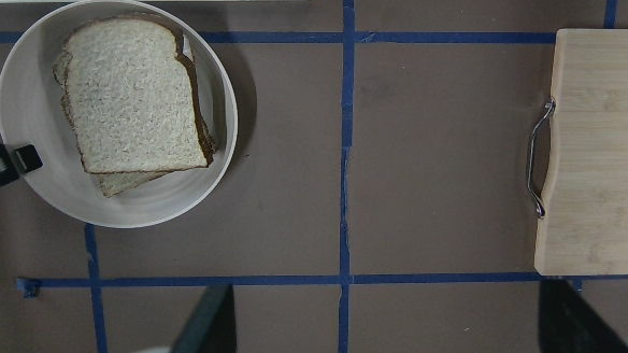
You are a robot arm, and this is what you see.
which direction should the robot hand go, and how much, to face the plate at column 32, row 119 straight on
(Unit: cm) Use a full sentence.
Aligning the claw with the plate at column 32, row 119 in the gripper's own frame takes 29 centimetres to the left and 2 centimetres up.
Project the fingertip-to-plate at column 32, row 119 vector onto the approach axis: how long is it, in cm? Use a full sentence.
Counting only the direction the gripper points, the plate at column 32, row 119 is ahead of the jaw tips by 29 centimetres.
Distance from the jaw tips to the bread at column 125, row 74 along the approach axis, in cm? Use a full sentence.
Only counting the approach direction, the bread at column 125, row 74 is forward of the fingertip plane by 26 centimetres.
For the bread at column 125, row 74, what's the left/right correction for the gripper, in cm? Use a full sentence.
Centering the tool tip on the bread at column 125, row 74 calls for a sideways translation of 20 centimetres to the left.
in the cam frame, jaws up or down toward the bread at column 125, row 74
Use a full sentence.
In image space, the end effector points at the bread at column 125, row 74 after moving up.
